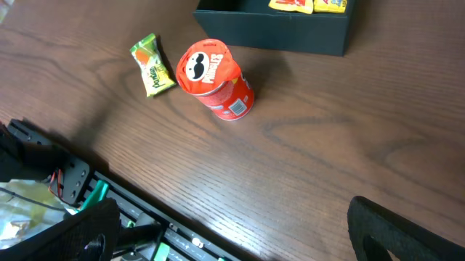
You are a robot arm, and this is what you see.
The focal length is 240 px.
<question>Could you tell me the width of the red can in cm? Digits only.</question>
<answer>5.8</answer>
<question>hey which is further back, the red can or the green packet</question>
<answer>green packet</answer>
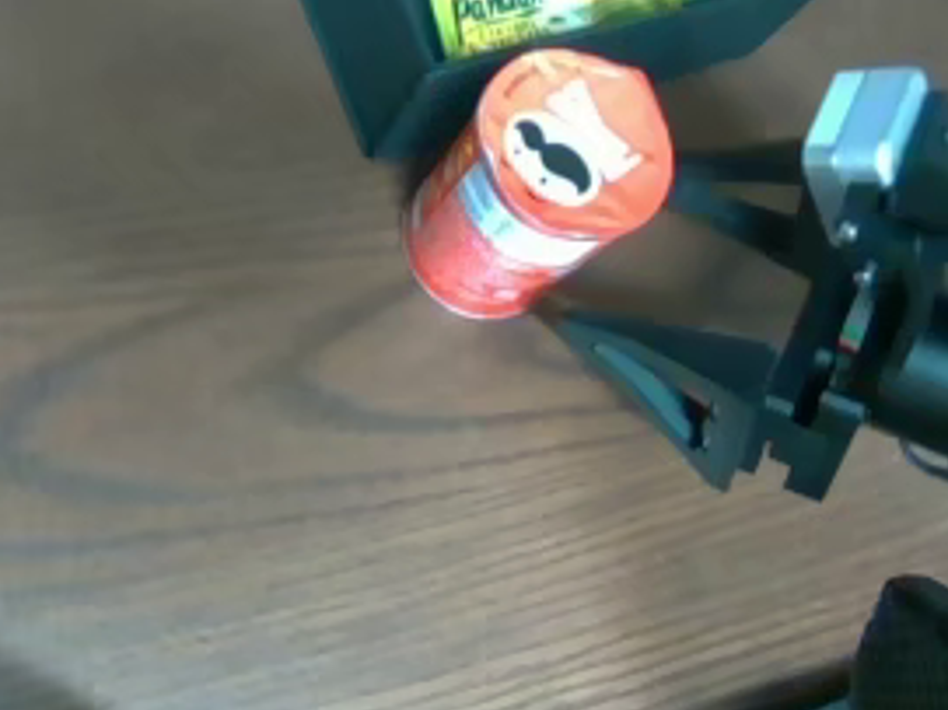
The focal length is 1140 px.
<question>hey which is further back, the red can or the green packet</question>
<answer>green packet</answer>
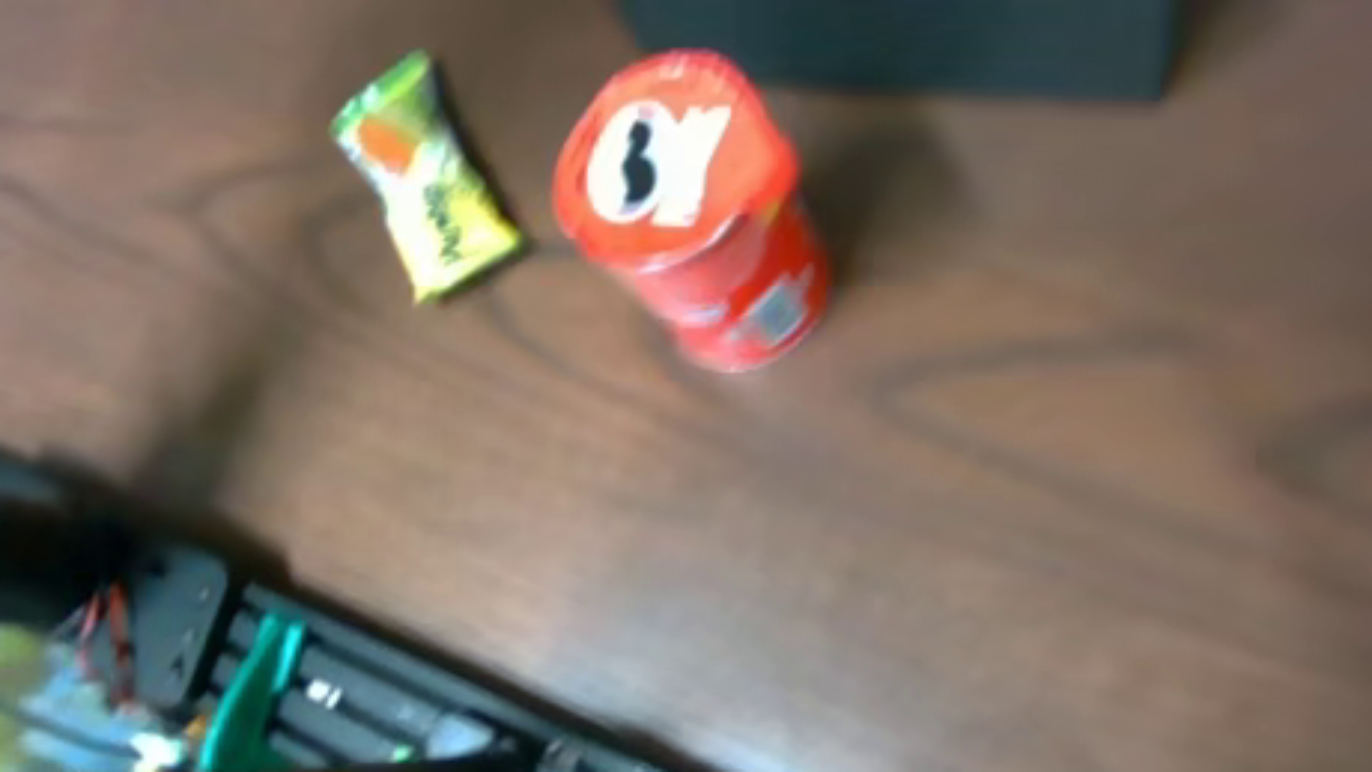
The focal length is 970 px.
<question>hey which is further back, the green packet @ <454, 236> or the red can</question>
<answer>green packet</answer>
